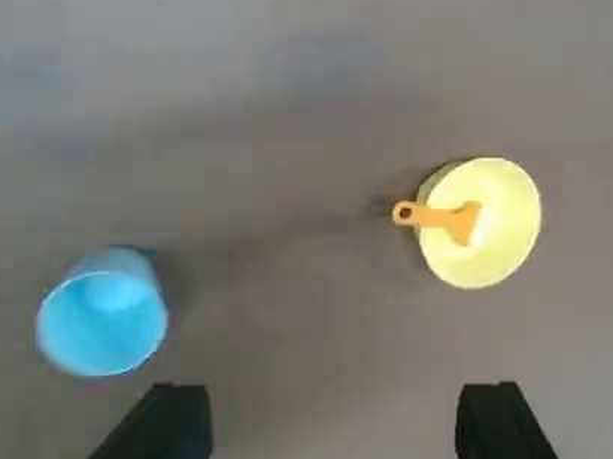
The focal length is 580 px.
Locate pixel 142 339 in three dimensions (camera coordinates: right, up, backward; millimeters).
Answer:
(-117, -79, -435)

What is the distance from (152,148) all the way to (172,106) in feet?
0.115

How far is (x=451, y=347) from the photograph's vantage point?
570 millimetres

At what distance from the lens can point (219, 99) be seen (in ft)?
1.489

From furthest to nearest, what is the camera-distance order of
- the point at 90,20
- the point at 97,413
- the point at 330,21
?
1. the point at 97,413
2. the point at 330,21
3. the point at 90,20

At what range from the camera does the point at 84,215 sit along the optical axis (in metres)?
0.458

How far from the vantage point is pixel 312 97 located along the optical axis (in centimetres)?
46.9

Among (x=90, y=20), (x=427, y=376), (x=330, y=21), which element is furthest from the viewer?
(x=427, y=376)

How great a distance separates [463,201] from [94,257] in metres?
0.314

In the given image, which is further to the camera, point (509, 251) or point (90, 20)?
point (509, 251)

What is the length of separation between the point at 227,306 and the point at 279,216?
8.9cm

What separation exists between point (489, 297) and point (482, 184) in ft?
0.392

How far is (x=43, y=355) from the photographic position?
0.483 metres

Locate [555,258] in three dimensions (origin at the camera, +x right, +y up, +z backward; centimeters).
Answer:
(25.6, -3.0, -56.9)

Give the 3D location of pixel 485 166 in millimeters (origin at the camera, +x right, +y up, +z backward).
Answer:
(160, 57, -502)

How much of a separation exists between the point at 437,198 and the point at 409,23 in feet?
0.510

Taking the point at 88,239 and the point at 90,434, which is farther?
the point at 90,434

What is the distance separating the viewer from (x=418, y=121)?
0.494 m

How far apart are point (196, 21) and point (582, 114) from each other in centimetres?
36.2

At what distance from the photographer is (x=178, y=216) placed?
0.473 m

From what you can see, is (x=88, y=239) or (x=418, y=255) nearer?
(x=88, y=239)

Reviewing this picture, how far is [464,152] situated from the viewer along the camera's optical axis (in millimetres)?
512

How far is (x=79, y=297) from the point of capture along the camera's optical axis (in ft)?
1.509
